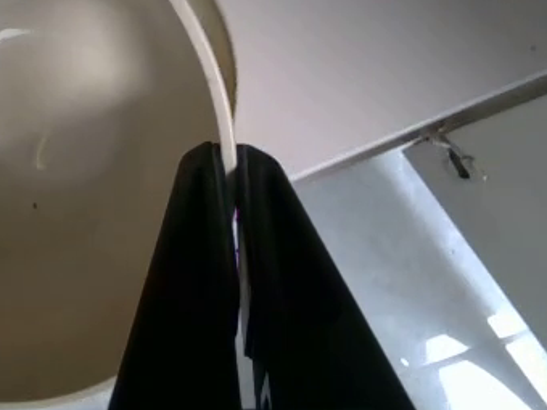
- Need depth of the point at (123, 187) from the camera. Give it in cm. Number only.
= 16.6
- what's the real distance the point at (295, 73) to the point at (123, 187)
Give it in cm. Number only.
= 10.4
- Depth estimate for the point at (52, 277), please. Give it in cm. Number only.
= 16.5
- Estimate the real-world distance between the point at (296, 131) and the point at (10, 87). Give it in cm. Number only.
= 12.1
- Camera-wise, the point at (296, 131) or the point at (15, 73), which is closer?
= point at (15, 73)
